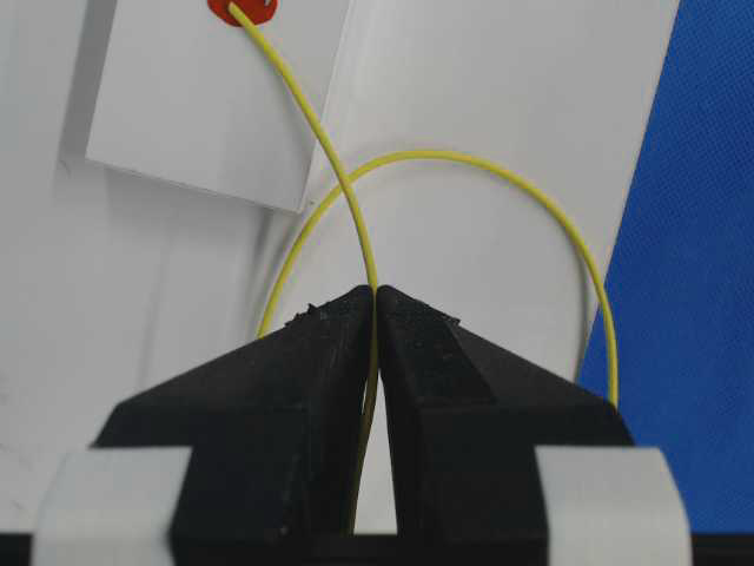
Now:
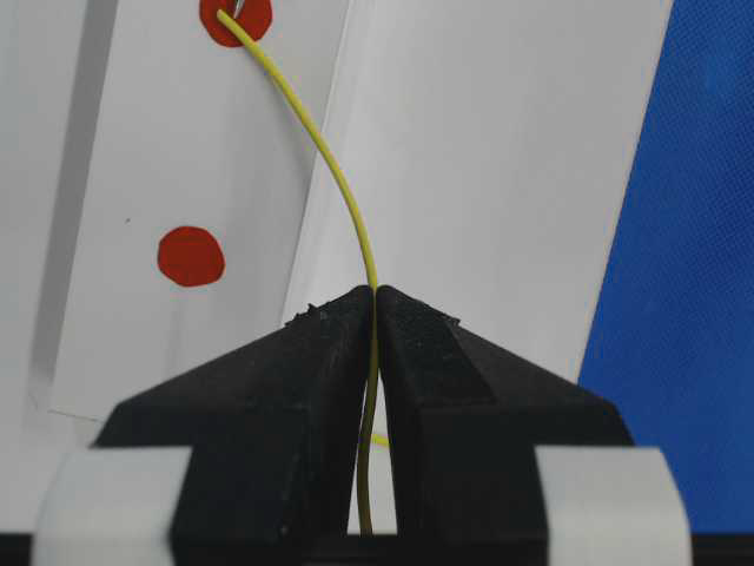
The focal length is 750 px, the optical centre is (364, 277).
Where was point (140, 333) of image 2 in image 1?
[185, 76]
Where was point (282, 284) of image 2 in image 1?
[335, 29]
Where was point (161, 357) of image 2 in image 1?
[206, 105]
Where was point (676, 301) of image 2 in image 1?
[734, 99]
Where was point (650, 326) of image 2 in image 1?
[707, 125]
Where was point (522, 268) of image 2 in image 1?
[579, 49]
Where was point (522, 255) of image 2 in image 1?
[579, 35]
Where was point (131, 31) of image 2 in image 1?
out of view
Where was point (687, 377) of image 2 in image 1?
[744, 183]
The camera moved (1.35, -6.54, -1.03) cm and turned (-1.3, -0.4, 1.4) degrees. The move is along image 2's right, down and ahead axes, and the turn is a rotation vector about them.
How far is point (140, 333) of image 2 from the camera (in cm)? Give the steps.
In image 1: (185, 76)
Lens distortion: small
Corrected for the turn = (185, 76) rotated by (1.3, 0.4, -1.4) degrees = (184, 62)
Parallax in y = 62 − 333 = -271 px
Pixels from centre = 62 − 277 = -215 px
Depth = (focal length × move down − pixels from centre × move ahead) ÷ parallax = (750 × (-6.54) − (-215) × (-1.03)) ÷ (-271) = (-4905 − 221.45) ÷ (-271) = -5126.45 ÷ (-271) = 18.9 cm
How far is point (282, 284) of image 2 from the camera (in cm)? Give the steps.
In image 1: (335, 29)
Lens distortion: small
Corrected for the turn = (335, 29) rotated by (1.3, 0.4, -1.4) degrees = (334, 11)
Parallax in y = 11 − 284 = -273 px
Pixels from centre = 11 − 277 = -266 px
Depth = (focal length × move down − pixels from centre × move ahead) ÷ parallax = (750 × (-6.54) − (-266) × (-1.03)) ÷ (-273) = (-4905 − 273.98) ÷ (-273) = -5178.98 ÷ (-273) = 19.0 cm
